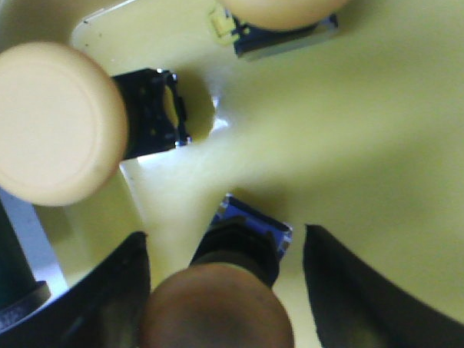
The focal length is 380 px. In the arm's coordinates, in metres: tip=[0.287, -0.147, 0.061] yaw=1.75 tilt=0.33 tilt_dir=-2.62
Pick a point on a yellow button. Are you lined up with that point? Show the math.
Yellow button: at (54, 128)
Going straight down, the gripper lands at: (233, 258)
Offset right in the image: about -0.036 m
Offset up in the image: about 0.040 m
Image right, in the arm's axes = (cos(yaw), sin(yaw)) = (cos(1.75), sin(1.75)) = (-0.178, 0.984)
Image up, in the arm's axes = (-sin(yaw), cos(yaw)) = (-0.984, -0.178)
Move = offset right * image right + offset up * image up = -0.036 * (-0.178, 0.984) + 0.040 * (-0.984, -0.178) = (-0.033, -0.043) m
New position = tip + move = (0.287, -0.147) + (-0.033, -0.043) = (0.254, -0.190) m
Distance to move = sqrt((-0.033)^2 + (-0.043)^2) = 0.054 m
Lined up (within 0.02 m)? 0.054 >= 0.02, so no
